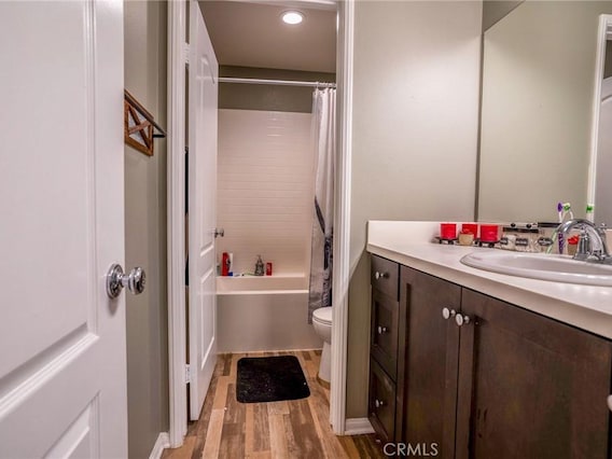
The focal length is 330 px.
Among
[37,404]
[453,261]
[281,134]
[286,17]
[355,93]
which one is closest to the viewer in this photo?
[37,404]

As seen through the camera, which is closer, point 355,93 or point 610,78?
point 610,78

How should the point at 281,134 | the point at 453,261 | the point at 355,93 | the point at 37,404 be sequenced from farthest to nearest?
the point at 281,134, the point at 355,93, the point at 453,261, the point at 37,404

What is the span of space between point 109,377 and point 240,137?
2.78 meters

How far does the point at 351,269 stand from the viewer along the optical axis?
1632 mm

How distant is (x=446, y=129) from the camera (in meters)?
1.69

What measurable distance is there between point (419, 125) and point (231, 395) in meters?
1.83

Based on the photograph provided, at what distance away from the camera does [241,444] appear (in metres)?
1.53

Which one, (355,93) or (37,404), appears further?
(355,93)

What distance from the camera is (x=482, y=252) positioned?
1285 mm

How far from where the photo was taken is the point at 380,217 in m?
1.64

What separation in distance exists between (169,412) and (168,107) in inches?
54.5

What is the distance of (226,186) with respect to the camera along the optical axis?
316 cm

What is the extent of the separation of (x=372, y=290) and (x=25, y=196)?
1.43 meters

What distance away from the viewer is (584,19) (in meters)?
1.28

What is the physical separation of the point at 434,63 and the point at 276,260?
2185 mm

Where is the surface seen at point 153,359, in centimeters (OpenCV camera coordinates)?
(-64, 55, 139)

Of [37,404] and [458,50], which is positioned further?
[458,50]

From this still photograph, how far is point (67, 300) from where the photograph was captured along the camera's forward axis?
490mm

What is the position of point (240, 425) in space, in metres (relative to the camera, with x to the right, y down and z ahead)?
(-0.33, 0.99, 1.68)

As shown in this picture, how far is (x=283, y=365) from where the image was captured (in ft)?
7.71

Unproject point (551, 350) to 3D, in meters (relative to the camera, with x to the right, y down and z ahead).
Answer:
(0.46, 0.23, 0.63)

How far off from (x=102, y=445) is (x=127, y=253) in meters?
0.62
